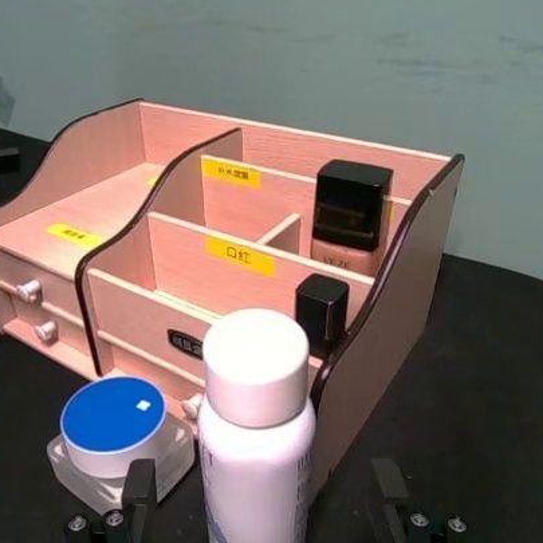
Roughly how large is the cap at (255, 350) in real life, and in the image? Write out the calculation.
Real span ~ 4.1 cm
Edge pixels: (255, 309), (255, 427)
Span in pixels = 427 - 309 = 118 px
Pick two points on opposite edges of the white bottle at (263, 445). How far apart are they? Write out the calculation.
Real span ~ 3.9 cm
Edge pixels: (202, 449), (311, 442)
Span in pixels = sqrt((311 - 202)**2 + (449 - 442)**2) = 109 px
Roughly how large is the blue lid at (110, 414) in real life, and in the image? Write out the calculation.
Real span ~ 5.3 cm
Edge pixels: (62, 414), (164, 414)
Span in pixels = 164 - 62 = 102 px
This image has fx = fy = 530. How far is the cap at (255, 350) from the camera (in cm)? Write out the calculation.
Distance from the camera = focal length * real span / span in pixels = 530 * 4.1 / 118 = 18.4 cm
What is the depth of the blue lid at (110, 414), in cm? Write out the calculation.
Distance from the camera = focal length * real span / span in pixels = 530 * 5.3 / 102 = 27.5 cm
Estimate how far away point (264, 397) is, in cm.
16.7
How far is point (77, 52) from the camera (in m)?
0.682
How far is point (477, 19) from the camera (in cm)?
40.6
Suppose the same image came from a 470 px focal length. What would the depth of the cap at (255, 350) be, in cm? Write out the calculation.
Distance from the camera = focal length * real span / span in pixels = 470 * 4.1 / 118 = 16.3 cm
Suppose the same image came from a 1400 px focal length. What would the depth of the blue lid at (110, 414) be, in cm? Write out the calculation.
Distance from the camera = focal length * real span / span in pixels = 1400 * 5.3 / 102 = 72.7 cm
